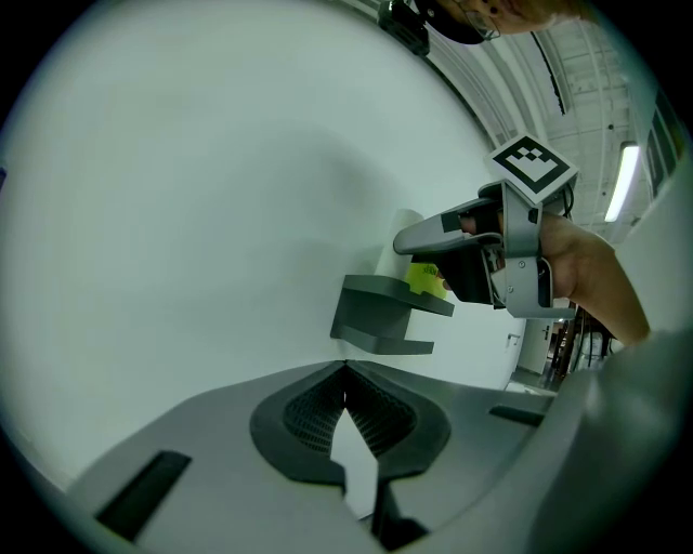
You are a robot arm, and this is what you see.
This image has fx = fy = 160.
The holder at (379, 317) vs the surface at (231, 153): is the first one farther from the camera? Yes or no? Yes
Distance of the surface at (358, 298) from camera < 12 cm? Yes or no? No
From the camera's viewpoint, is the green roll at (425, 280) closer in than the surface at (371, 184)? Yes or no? Yes
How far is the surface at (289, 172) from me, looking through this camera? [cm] 19.4 cm
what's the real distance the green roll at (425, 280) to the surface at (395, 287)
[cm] 7.7 cm
